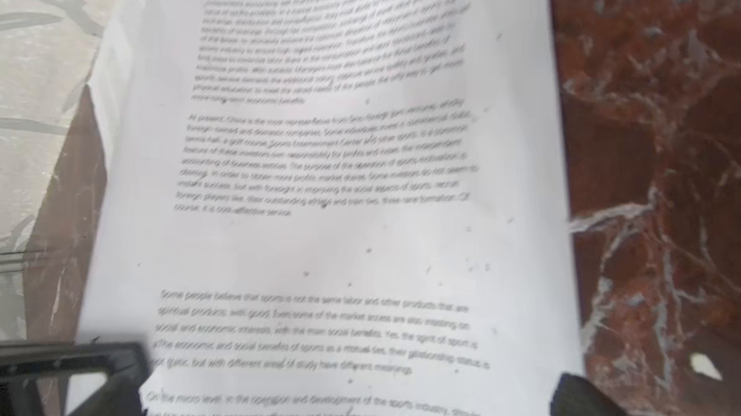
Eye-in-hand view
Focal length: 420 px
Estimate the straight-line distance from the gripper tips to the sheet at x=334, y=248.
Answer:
That's about 11.2 centimeters.
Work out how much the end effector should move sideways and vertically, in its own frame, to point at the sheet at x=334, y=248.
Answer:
It's 0.2 centimeters to the left and 4.4 centimeters down in the gripper's frame.
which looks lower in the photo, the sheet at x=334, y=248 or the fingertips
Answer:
In the photo, the fingertips appear lower than the sheet at x=334, y=248.
